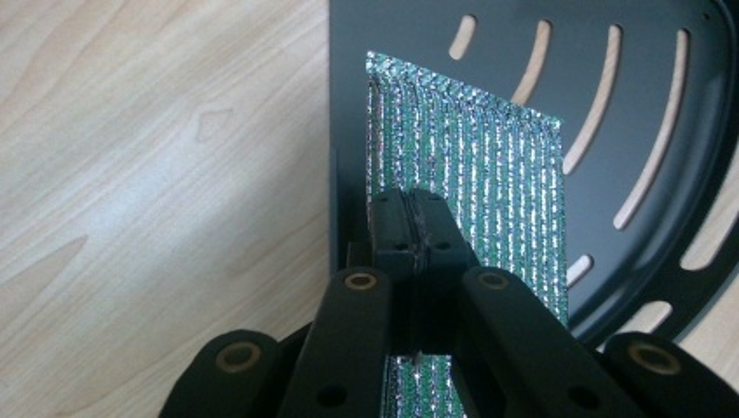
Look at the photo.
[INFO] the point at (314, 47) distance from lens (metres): 0.181
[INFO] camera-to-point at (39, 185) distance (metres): 0.163
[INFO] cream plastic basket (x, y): Cream plastic basket not found
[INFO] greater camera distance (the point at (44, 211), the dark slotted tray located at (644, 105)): dark slotted tray located at (644, 105)
